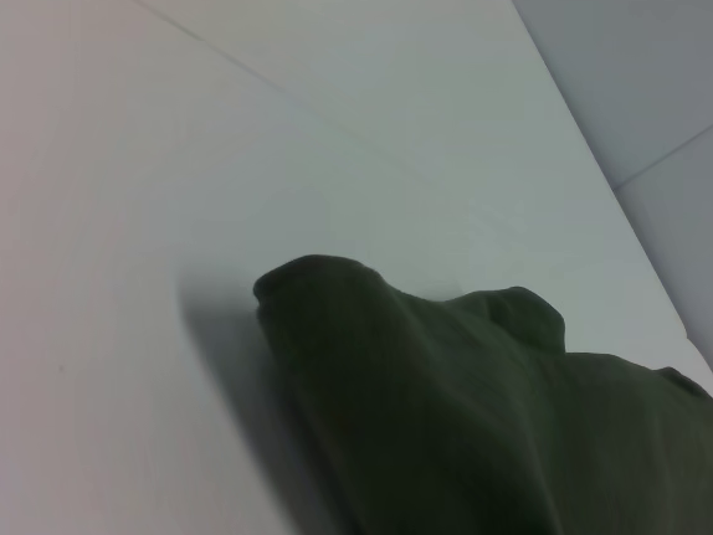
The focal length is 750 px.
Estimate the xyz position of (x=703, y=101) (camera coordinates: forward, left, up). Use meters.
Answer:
(0.803, -0.365, 0.175)

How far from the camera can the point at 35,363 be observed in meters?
0.173

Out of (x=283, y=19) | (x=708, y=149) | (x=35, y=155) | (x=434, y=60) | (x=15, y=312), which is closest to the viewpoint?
(x=15, y=312)

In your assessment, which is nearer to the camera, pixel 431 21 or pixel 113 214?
pixel 113 214

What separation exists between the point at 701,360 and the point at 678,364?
9.4cm

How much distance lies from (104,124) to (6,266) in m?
0.072

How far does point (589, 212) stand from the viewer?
2.270ft

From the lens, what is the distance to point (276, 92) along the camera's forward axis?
13.46 inches

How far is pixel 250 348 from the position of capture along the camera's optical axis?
23.1 centimetres

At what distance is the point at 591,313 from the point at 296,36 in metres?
0.278

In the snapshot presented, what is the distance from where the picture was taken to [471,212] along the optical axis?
451 millimetres

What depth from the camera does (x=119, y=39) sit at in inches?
10.66

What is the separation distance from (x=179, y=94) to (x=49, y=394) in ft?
0.467

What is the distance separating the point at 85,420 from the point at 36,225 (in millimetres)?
54

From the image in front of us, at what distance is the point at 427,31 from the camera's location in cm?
60.7

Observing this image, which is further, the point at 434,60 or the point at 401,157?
the point at 434,60

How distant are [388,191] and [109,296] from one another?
19.8cm

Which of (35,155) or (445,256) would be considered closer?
(35,155)

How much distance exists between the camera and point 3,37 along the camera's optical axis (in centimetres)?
22.5

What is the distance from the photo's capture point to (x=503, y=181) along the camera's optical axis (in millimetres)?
537

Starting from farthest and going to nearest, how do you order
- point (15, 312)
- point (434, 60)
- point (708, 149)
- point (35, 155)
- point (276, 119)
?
point (708, 149) → point (434, 60) → point (276, 119) → point (35, 155) → point (15, 312)

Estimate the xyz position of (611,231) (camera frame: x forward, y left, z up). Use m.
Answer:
(0.723, -0.243, 0.034)

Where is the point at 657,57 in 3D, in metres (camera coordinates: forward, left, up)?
(0.850, -0.335, 0.234)
